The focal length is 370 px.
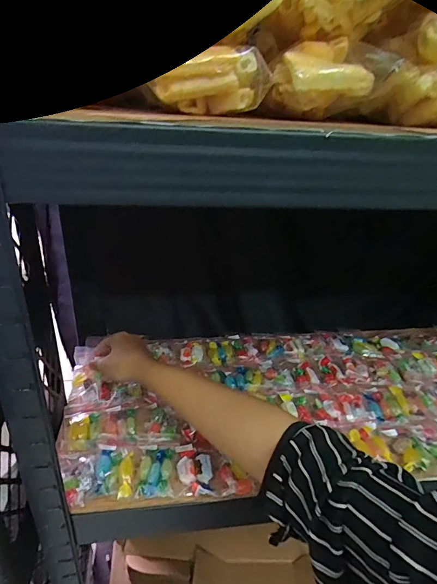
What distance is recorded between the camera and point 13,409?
296mm

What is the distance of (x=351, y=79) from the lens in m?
0.236

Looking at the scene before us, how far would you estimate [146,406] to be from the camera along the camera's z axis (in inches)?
19.16

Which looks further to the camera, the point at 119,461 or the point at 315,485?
the point at 119,461

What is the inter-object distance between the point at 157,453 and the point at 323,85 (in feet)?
1.268

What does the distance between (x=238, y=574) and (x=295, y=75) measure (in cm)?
64.9

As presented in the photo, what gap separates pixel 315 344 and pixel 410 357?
152 millimetres

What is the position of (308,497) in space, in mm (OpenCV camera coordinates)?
(65, 150, 271)

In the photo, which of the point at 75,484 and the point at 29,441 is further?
the point at 75,484

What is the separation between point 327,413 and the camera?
492 mm

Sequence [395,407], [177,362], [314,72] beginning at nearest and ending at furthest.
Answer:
[314,72] → [395,407] → [177,362]

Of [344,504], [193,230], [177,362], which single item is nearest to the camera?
[344,504]

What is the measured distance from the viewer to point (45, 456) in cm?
32.9

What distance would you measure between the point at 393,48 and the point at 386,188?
4.97 inches

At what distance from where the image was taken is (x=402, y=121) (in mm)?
275

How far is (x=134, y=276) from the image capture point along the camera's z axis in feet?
2.606

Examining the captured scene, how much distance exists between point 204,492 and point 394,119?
0.384 m

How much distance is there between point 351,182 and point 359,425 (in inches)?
13.37

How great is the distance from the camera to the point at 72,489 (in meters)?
0.376

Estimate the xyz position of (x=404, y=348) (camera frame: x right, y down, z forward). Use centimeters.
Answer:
(31.6, 9.6, 63.1)

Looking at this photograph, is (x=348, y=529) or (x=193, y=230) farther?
(x=193, y=230)

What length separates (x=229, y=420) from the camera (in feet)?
1.109

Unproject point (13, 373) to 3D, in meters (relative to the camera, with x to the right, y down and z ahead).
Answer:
(-0.156, 0.062, 0.283)
